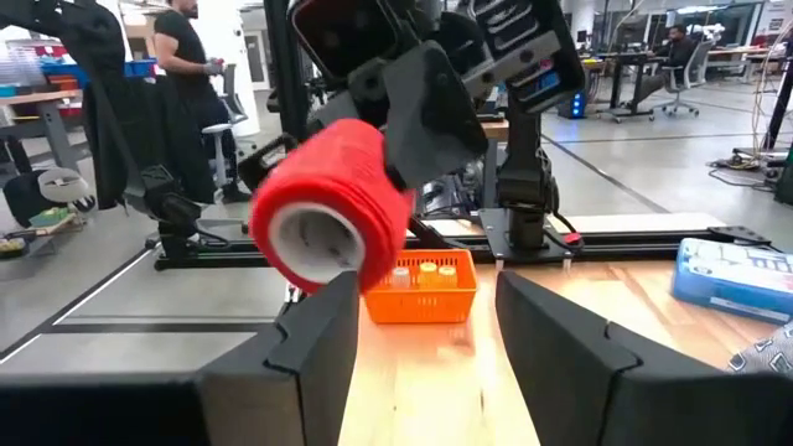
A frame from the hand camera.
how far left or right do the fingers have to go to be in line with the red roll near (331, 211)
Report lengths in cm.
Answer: 2.9 to the left
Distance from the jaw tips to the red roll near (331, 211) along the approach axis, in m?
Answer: 0.016
